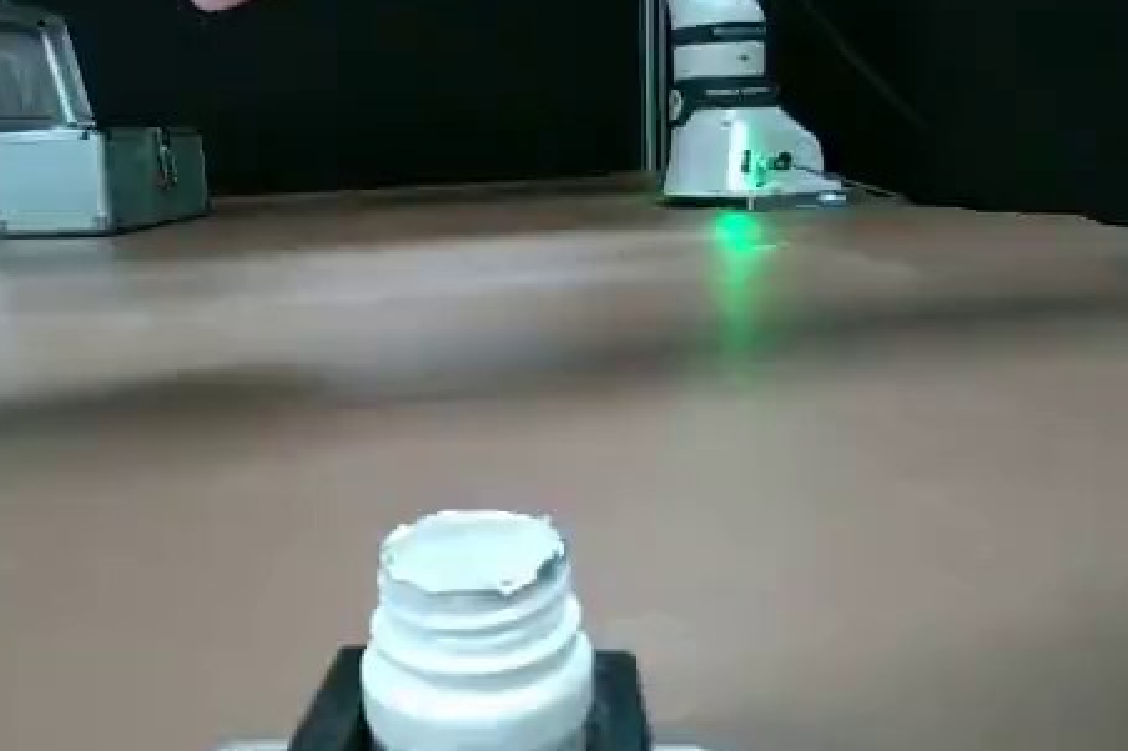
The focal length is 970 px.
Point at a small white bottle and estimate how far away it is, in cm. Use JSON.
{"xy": [477, 657], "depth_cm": 12.1}
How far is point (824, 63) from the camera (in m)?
1.230
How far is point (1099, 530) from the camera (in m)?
0.261
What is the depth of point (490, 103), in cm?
176.4
